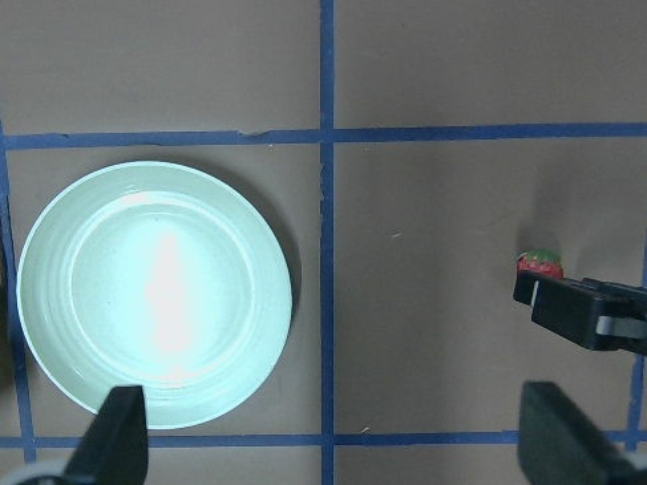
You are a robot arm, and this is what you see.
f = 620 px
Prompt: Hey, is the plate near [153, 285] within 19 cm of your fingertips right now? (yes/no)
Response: no

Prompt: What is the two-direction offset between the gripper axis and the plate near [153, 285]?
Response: left by 11.7 cm; down by 5.2 cm

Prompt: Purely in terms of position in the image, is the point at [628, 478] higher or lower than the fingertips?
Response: lower

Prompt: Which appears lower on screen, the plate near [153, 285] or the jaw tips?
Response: the jaw tips

